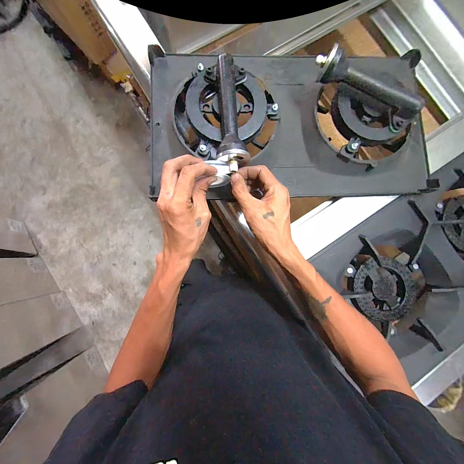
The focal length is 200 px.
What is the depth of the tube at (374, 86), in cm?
31.9
